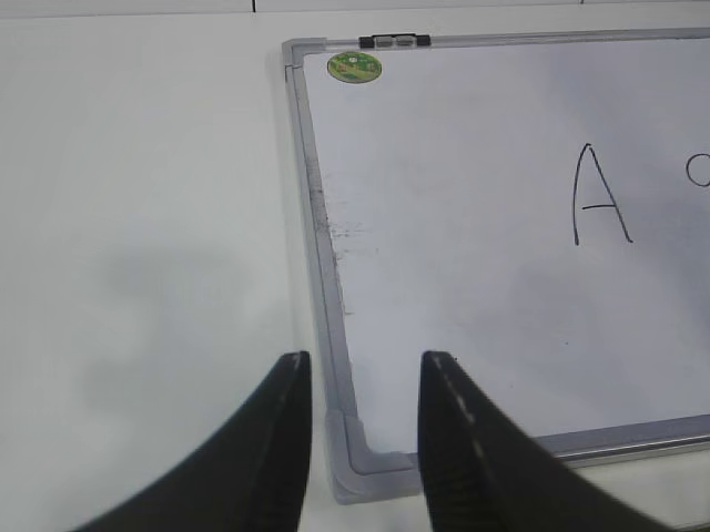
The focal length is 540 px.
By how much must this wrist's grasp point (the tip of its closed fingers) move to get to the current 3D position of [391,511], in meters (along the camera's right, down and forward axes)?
(0.016, 0.106, 0.174)

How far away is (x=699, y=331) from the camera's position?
1.202 feet

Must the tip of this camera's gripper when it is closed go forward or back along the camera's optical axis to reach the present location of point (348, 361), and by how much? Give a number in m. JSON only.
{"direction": "forward", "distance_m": 0.218}

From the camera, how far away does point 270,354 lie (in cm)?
34.6

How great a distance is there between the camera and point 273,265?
389 mm

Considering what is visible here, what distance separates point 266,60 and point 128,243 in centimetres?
24.9

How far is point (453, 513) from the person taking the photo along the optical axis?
0.088 meters

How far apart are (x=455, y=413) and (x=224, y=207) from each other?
355 millimetres

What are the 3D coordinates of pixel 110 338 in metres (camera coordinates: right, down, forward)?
(-0.154, 0.057, 0.345)

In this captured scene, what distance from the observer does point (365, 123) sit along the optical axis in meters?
0.484

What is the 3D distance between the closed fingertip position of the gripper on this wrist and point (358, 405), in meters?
0.209

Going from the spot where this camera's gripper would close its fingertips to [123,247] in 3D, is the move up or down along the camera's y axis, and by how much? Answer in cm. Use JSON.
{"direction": "up", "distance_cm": 3.5}

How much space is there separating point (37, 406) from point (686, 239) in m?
0.455

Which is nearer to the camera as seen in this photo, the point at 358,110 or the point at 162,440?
the point at 162,440

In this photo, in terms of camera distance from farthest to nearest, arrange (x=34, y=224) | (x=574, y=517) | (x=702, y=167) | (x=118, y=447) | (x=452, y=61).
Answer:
(x=452, y=61)
(x=702, y=167)
(x=34, y=224)
(x=118, y=447)
(x=574, y=517)

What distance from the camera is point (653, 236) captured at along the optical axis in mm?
417

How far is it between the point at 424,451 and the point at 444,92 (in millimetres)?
453

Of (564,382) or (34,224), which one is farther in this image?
(34,224)

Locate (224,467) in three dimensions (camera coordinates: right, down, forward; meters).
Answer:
(-0.018, 0.030, 0.075)

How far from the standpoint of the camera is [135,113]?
483mm

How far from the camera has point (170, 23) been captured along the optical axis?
1.887 feet

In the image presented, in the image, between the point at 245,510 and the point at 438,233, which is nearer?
the point at 245,510

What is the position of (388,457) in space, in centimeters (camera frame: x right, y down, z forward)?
(1.9, 11.6, 30.4)

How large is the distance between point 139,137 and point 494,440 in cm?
44.9

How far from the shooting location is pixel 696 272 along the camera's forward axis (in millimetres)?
398

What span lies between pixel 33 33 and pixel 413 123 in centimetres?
39.0

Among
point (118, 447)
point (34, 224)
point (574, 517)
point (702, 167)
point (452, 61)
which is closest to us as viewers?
point (574, 517)
